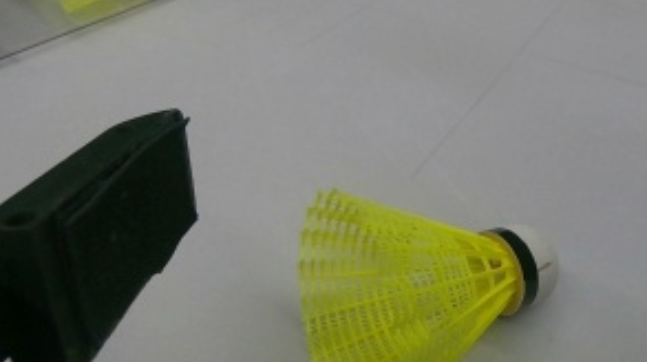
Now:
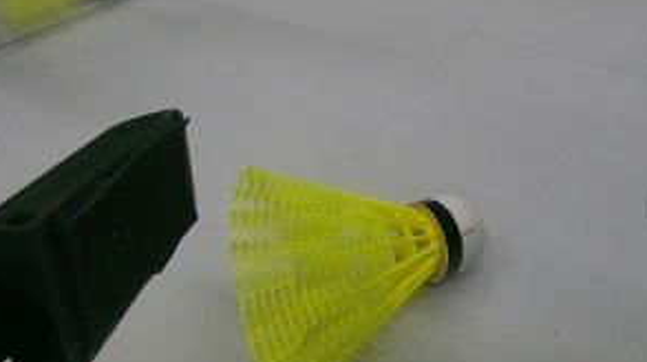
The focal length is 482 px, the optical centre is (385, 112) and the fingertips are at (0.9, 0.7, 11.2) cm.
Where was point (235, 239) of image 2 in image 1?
[303, 257]
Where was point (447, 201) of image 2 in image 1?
[521, 232]
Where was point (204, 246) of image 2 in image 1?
[266, 260]
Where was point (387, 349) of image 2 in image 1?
out of view
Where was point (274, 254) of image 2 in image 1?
[342, 275]
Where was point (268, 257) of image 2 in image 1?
[335, 276]
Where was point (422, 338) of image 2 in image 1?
out of view
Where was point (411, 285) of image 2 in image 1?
[488, 320]
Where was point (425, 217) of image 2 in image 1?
[500, 248]
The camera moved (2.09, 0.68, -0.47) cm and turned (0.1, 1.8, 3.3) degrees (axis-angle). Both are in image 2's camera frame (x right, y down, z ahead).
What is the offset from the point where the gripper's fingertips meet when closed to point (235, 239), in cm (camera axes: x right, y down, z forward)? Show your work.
Same point in image 1: (303, 257)
Lens distortion: small
Corrected for the turn = (303, 257) rotated by (-0.1, -1.8, -3.3) degrees = (296, 264)
Disparity in x = 296 - 235 = 61 px
Pixels from centre = 296 - 385 = -89 px
Depth = (focal length × move right - pixels from centre × move ahead) / disparity = (482 × 2.09 - (-89) × (-0.47)) / 61 = (1007.38 - 41.83) / 61 = 965.55 / 61 = 15.8 cm
Right of the camera = (x - centre x) × depth / focal length = (235 - 385) × 15.8 / 482 = -4.9 cm
Down from the camera = (y - centre y) × depth / focal length = (239 - 112) × 15.8 / 482 = 4.2 cm
From the fingertips = (right, down, depth) - fingertips = (-4.9, 4.2, 15.8) - (0.9, 0.7, 11.2) = (-5.8, 3.5, 4.6) cm
If I closed now, would that point be between the fingertips? no
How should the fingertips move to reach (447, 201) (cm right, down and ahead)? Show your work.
Same point in image 1: (521, 232)
Lens distortion: small
Corrected for the turn = (521, 232) rotated by (-0.1, -1.8, -3.3) degrees = (511, 224)
Disparity in x = 511 - 447 = 64 px
Pixels from centre = 511 - 385 = 126 px
Depth = (focal length × move right - pixels from centre × move ahead) / disparity = (482 × 2.09 - 126 × (-0.47)) / 64 = (1007.38 - (-59.22)) / 64 = 1066.6 / 64 = 16.7 cm
Right of the camera = (x - centre x) × depth / focal length = (447 - 385) × 16.7 / 482 = 2.1 cm
Down from the camera = (y - centre y) × depth / focal length = (201 - 112) × 16.7 / 482 = 3.1 cm
From the fingertips = (right, down, depth) - fingertips = (2.1, 3.1, 16.7) - (0.9, 0.7, 11.2) = (1.2, 2.4, 5.5) cm
If I closed now, would that point be between the fingertips? no
